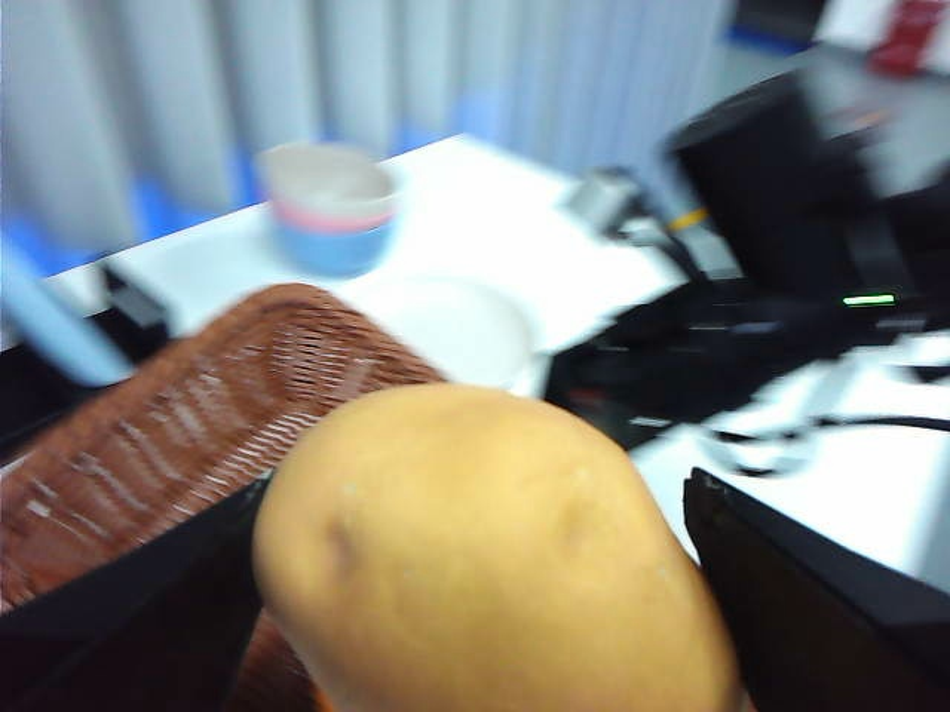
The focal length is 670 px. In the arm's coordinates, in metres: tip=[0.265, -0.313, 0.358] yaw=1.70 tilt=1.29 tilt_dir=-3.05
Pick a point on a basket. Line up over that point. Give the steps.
Basket: at (215, 408)
Where the gripper would land: (485, 493)
Offset right in the image ≈ -0.143 m
Offset up in the image ≈ 0.216 m
Image right, in the arm's axes = (cos(yaw), sin(yaw)) = (cos(1.70), sin(1.70)) = (-0.129, 0.992)
Image up, in the arm's axes = (-sin(yaw), cos(yaw)) = (-0.992, -0.129)
Move = offset right * image right + offset up * image up = -0.143 * (-0.129, 0.992) + 0.216 * (-0.992, -0.129) = (-0.196, -0.170) m
Target = tip + move = (0.265, -0.313) + (-0.196, -0.170) = (0.069, -0.483) m
Length of the move = sqrt((-0.196)^2 + (-0.170)^2) = 0.259 m
Lined up to begin with (within 0.02 m)? 0.259 >= 0.02, so no
